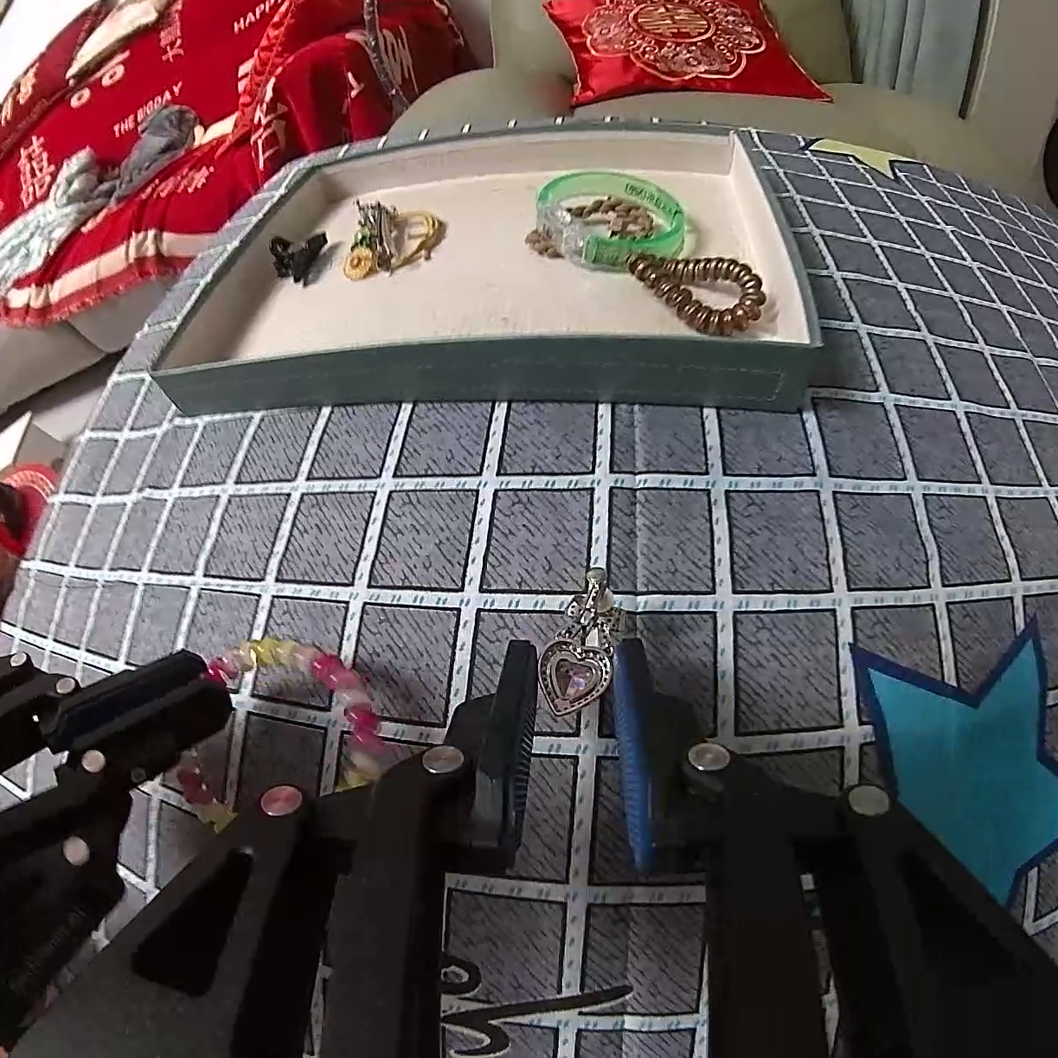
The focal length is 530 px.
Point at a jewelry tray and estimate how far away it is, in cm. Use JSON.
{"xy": [490, 317], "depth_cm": 21.9}
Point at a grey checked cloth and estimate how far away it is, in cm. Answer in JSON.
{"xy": [990, 458], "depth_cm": 17.0}
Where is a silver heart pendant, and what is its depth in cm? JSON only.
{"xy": [573, 673], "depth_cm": 12.8}
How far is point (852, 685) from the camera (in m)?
0.140
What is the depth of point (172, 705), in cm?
10.7
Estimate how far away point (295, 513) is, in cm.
18.4
